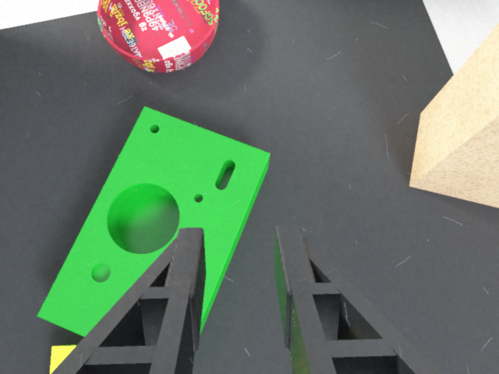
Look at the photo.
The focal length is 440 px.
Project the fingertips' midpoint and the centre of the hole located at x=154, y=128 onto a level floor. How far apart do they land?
Around 11.4 centimetres.
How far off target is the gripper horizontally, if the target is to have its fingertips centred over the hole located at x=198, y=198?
Around 6.1 centimetres.
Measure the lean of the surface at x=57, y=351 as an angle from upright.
Around 90 deg.
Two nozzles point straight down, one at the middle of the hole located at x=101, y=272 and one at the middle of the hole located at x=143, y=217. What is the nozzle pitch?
Around 3.9 centimetres.
